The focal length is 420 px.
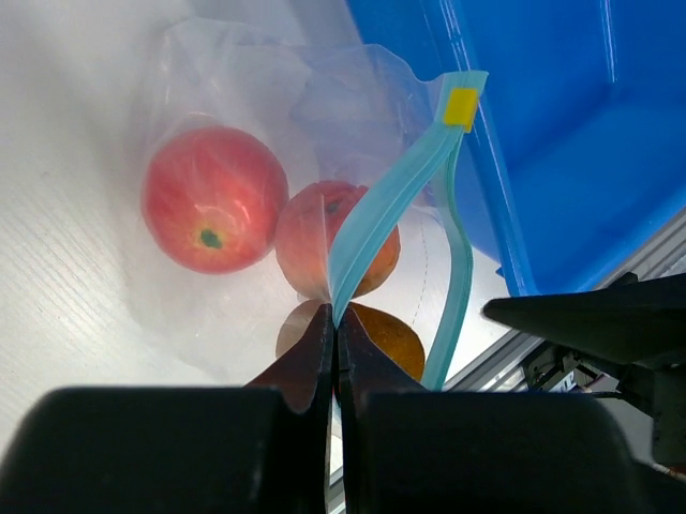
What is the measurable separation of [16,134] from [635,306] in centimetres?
30.6

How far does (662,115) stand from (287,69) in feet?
1.13

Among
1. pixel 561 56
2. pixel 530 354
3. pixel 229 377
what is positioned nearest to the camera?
pixel 229 377

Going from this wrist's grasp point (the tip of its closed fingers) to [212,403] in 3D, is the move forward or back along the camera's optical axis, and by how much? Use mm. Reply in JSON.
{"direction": "back", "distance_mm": 115}

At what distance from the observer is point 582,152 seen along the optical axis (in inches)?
14.89

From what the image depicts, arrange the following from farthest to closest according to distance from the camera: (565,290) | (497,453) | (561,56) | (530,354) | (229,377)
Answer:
(530,354) → (561,56) → (229,377) → (565,290) → (497,453)

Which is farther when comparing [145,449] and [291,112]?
[291,112]

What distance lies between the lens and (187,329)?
30.3 centimetres

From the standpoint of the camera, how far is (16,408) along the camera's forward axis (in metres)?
0.27

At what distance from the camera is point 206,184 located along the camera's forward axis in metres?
0.21

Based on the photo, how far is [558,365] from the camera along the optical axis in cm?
51.6

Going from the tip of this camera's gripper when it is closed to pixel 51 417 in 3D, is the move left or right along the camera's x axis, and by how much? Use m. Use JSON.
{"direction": "left", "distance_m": 0.021}

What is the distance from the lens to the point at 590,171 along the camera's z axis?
35.6 centimetres

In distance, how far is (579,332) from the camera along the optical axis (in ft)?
0.56

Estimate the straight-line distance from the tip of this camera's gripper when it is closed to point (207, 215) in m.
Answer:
0.10

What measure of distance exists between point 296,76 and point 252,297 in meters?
0.16

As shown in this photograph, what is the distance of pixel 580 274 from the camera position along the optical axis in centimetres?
28.5

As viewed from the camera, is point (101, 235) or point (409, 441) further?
point (101, 235)

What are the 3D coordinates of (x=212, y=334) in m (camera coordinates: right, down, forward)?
(-0.099, 0.055, 0.313)

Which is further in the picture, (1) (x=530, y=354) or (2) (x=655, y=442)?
(1) (x=530, y=354)

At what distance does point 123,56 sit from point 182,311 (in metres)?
0.17

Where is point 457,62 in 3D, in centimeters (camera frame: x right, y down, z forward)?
(5.2, -9.2, 19.2)

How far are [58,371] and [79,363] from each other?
13 mm

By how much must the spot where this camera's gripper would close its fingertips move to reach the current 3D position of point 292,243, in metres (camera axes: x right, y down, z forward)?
(-0.024, -0.028, 0.061)

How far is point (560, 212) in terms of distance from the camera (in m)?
0.33

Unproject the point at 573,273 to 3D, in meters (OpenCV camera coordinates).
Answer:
(0.158, 0.009, 0.286)

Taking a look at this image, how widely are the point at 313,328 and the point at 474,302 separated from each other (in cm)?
33.9
